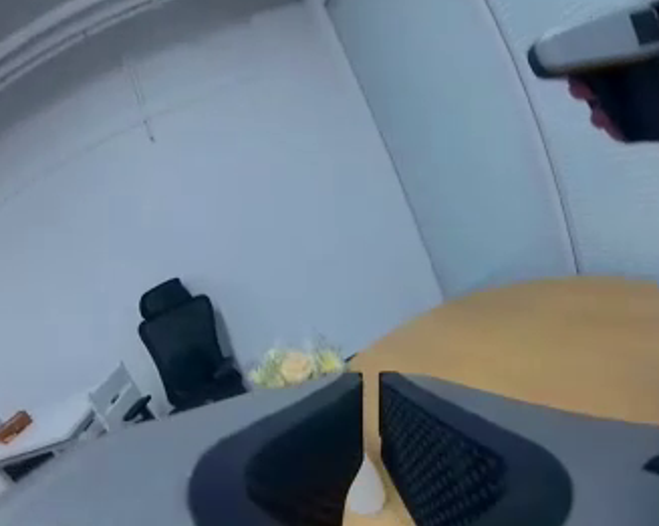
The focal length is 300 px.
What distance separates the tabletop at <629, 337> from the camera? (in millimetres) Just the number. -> 448
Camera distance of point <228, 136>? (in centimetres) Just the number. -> 191.9
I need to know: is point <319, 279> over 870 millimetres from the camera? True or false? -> True
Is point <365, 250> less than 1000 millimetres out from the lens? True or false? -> False
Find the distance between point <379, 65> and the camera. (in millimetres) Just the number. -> 1423
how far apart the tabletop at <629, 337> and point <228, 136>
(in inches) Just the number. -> 87.1
